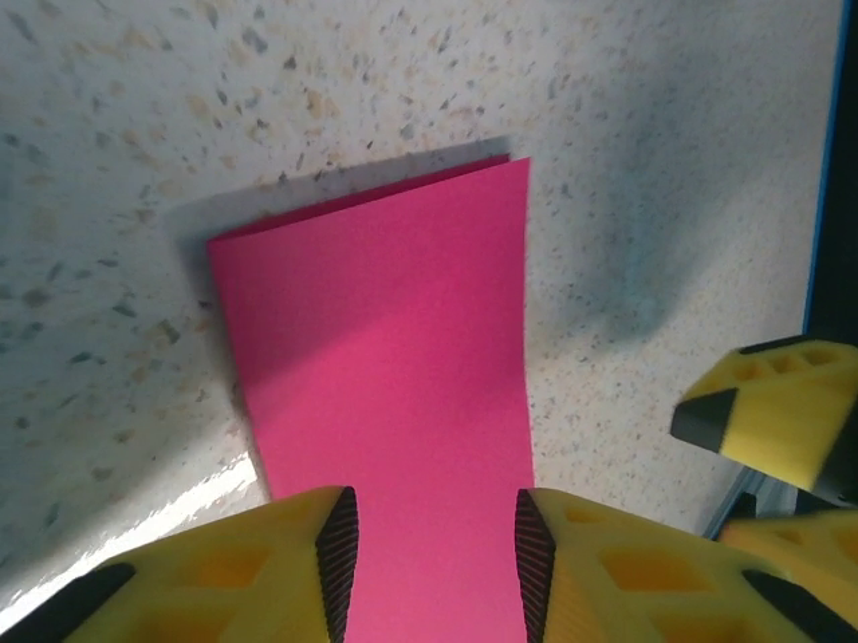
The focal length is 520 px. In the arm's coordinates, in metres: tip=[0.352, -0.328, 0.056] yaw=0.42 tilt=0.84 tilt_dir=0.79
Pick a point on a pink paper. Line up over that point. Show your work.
Pink paper: pixel (373, 304)
Spot straight below the gripper: (312, 444)
Error right in the picture ≈ 0.017 m
Error up in the picture ≈ 0.032 m
Picture right, in the arm's axes = (cos(yaw), sin(yaw)) = (cos(0.42), sin(0.42)) = (0.913, 0.408)
Picture up, in the arm's axes = (-sin(yaw), cos(yaw)) = (-0.408, 0.913)
Move = error right × picture right + error up × picture up = 0.017 × (0.913, 0.408) + 0.032 × (-0.408, 0.913) = (0.002, 0.036) m
New position = tip + move = (0.352, -0.328) + (0.002, 0.036) = (0.354, -0.292) m
Length of the move = √(0.002² + 0.036²) = 0.036 m
Lined up before moving (within 0.02 m)? 0.036 ≥ 0.02, so no
